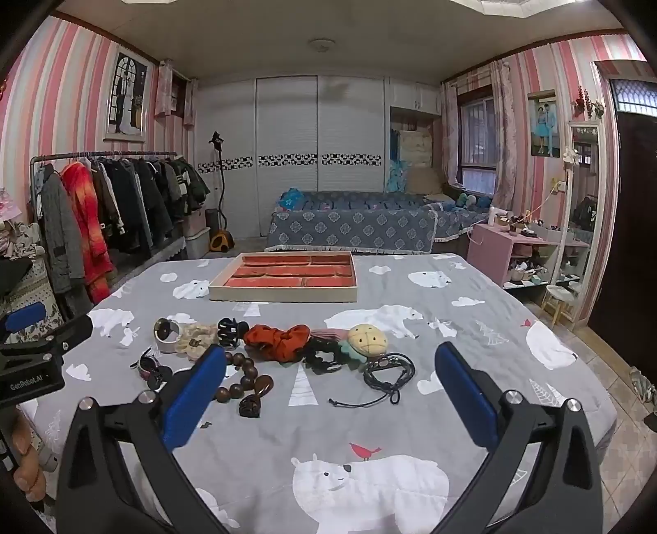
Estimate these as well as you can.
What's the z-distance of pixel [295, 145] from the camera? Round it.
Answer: 135 inches
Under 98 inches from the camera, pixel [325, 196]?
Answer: No
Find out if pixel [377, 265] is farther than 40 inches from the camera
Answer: No
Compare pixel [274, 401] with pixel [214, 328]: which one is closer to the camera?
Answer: Pixel [274, 401]
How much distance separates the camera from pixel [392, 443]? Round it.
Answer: 9 inches
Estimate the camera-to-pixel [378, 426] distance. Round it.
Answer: 10 inches
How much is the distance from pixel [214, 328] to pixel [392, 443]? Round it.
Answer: 13 inches
